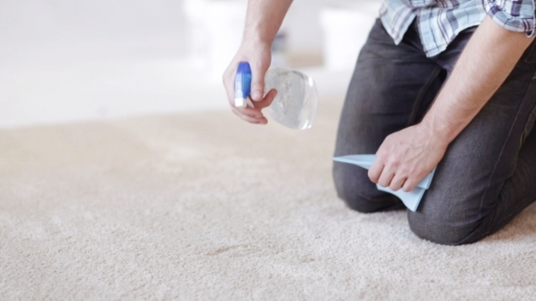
Does the blue spray nozzle measure less than 0.07 feet from side to side? (yes/no) -> No
